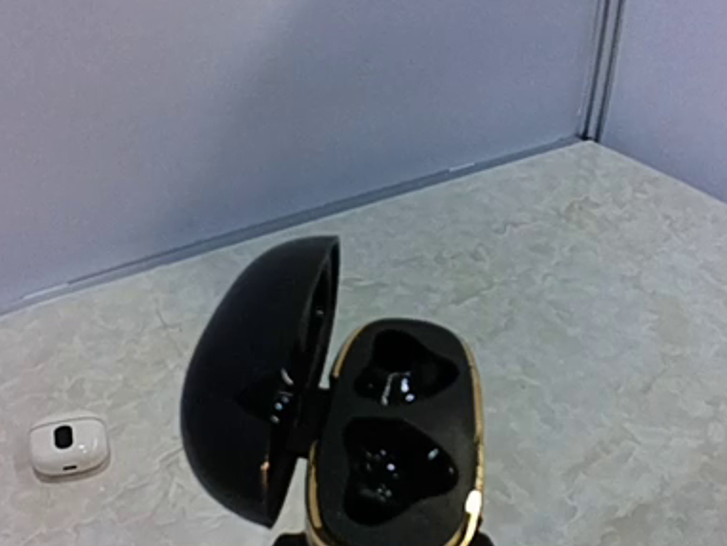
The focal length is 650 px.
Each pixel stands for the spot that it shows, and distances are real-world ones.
The spot at (x=292, y=145) to the spot at (x=124, y=421), how far? Tell me briefly. -> Straight line: 0.343 metres.
Which object has the greater depth, the spot at (x=292, y=145) or the spot at (x=708, y=139)? Tell me briefly. -> I think the spot at (x=708, y=139).
The spot at (x=710, y=427) to the spot at (x=533, y=67), how far? Tell me briefly. -> About 0.558 metres apart.
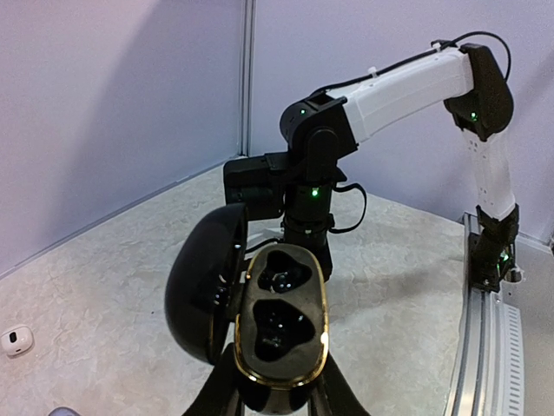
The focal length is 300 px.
The spot at (x=150, y=139) to the spot at (x=471, y=366), how far? Tell me briefly. -> Straight line: 0.789 metres.
Which object has the greater depth, the spot at (x=199, y=259) or the spot at (x=451, y=126)? Tell me briefly. -> I think the spot at (x=451, y=126).
The spot at (x=366, y=171) to the spot at (x=199, y=259), how far? Tell me briefly. -> About 0.811 metres apart.
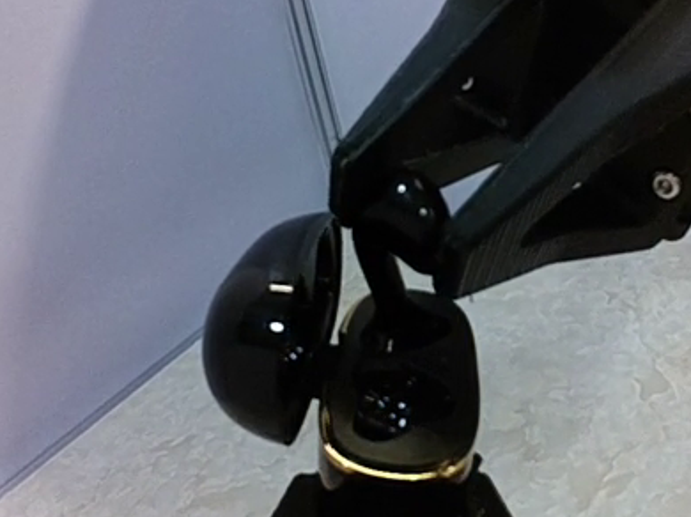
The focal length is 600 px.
The spot at (x=587, y=271) to the spot at (x=174, y=399), how far? Tell me briefly. -> Straight line: 0.465 metres.
Which object has the greater depth, the spot at (x=323, y=307) or the spot at (x=174, y=399)? Tell me briefly. -> I think the spot at (x=174, y=399).
The spot at (x=13, y=206) to the spot at (x=523, y=204), how far? Tell me briefly. -> About 0.598 metres apart.
